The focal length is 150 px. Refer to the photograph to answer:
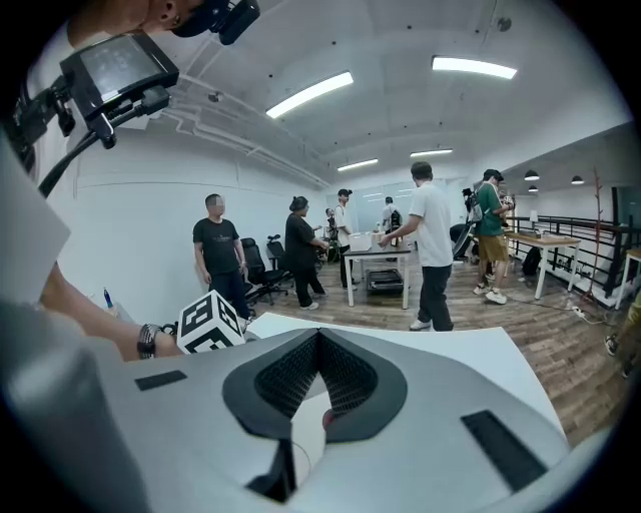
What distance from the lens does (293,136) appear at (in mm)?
2763

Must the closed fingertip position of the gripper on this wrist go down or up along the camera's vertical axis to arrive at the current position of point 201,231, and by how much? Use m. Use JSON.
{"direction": "up", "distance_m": 0.306}

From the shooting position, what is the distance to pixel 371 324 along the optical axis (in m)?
1.60

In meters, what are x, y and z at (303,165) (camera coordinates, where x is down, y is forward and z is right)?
(-2.936, 4.464, -0.511)

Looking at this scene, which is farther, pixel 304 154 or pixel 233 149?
pixel 304 154

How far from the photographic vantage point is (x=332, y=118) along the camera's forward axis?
9.432ft

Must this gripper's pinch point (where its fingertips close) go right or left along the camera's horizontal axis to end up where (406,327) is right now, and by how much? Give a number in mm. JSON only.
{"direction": "right", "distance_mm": 941}

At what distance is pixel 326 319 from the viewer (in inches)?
72.56

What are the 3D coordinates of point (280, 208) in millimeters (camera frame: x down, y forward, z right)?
(-1239, 3777, -1010)

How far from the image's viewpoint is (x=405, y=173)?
4449 mm

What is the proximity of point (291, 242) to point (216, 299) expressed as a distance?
5.582 feet

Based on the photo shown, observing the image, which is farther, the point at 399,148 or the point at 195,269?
the point at 399,148

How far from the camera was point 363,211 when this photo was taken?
208.32 inches

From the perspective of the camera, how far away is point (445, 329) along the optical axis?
3.534 ft

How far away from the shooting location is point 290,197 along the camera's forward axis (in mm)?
4158

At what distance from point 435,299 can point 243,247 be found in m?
2.87

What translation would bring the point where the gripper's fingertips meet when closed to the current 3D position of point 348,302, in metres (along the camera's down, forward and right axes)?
(0.627, 2.084, 0.428)

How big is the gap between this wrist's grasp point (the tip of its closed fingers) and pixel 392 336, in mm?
423

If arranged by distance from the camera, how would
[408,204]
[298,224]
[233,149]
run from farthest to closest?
[408,204] → [233,149] → [298,224]

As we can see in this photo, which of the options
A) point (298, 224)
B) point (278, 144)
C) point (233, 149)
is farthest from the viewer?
point (278, 144)

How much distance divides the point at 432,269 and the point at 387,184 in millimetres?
4765

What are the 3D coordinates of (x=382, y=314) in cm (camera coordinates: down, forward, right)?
(71.7, 174.5, 77.5)

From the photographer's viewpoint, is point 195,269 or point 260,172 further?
point 260,172

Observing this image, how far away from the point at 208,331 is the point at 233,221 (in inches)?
115.90

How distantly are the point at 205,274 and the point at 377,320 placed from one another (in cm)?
196.1

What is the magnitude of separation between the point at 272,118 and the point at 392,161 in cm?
427.6

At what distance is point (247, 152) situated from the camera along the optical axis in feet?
7.79
